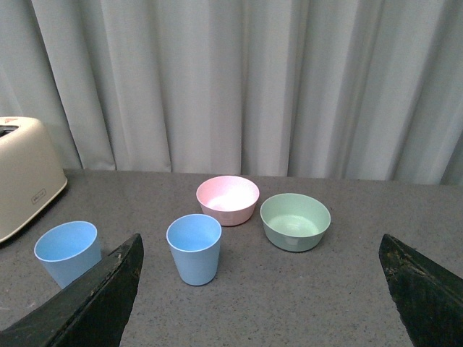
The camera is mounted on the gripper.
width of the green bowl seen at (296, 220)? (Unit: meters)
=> Looks like 0.116 m.
